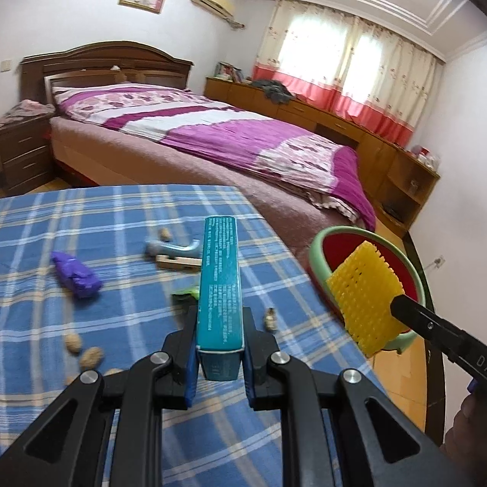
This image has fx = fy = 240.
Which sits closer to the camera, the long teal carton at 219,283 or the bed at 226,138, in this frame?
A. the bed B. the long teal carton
B
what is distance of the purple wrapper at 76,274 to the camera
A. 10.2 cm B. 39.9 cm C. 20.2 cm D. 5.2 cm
C
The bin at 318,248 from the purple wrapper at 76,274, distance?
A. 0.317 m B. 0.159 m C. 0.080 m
A
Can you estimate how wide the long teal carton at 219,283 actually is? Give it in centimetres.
2.0 cm.
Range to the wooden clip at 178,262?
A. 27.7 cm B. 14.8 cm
A
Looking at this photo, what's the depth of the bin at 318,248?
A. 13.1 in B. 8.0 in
A
